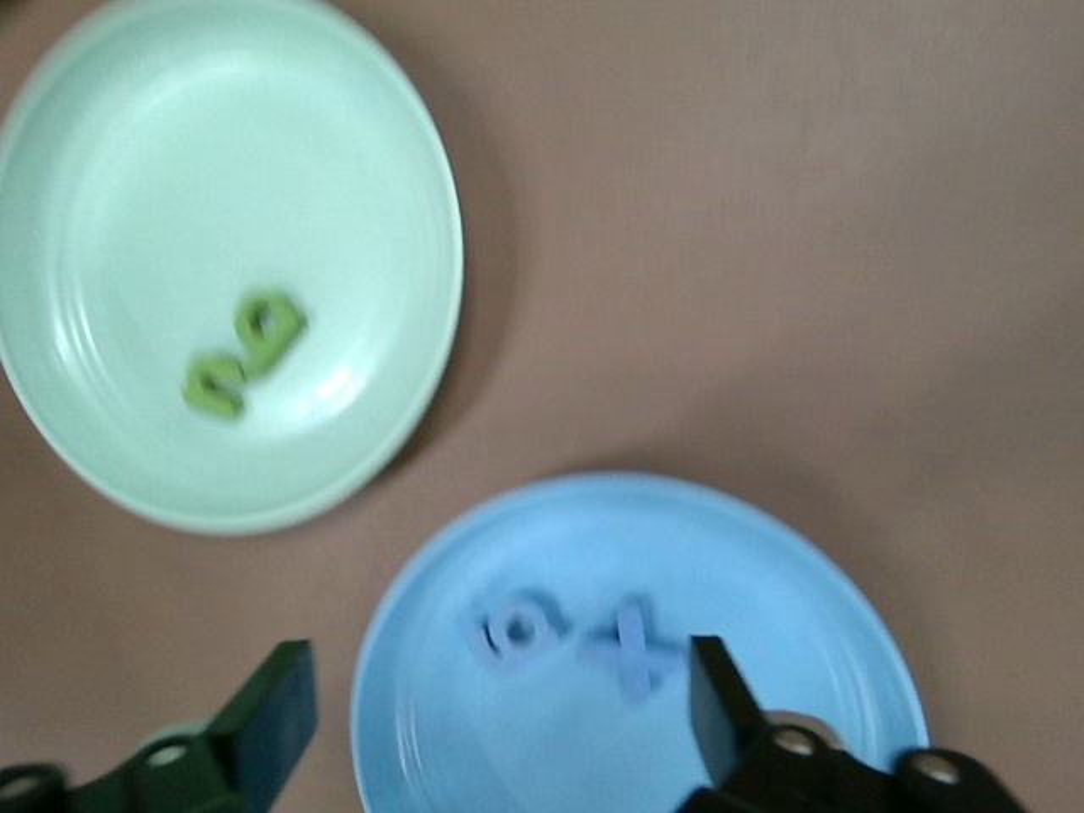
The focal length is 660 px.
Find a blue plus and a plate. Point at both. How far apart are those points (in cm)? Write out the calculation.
Blue plus: pixel (641, 661), depth ≈ 24.3 cm
Plate: pixel (471, 720), depth ≈ 26.0 cm
Gap in the image plane ≈ 7.2 cm
Depth gap = 26.0 - 24.3 = 1.7 cm
Distance = √(gap in the image plane² + depth gap²) = √(7.2² + 1.7²) = 7.4 cm
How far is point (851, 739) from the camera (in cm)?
21.8
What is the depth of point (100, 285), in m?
0.272
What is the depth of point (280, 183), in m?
0.257
